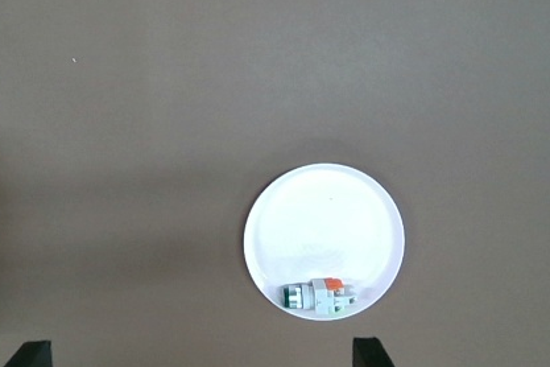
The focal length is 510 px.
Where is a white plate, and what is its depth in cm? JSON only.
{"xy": [326, 221], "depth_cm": 59.8}
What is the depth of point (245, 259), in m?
0.591
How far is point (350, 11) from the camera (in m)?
0.577
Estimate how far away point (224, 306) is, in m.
0.614
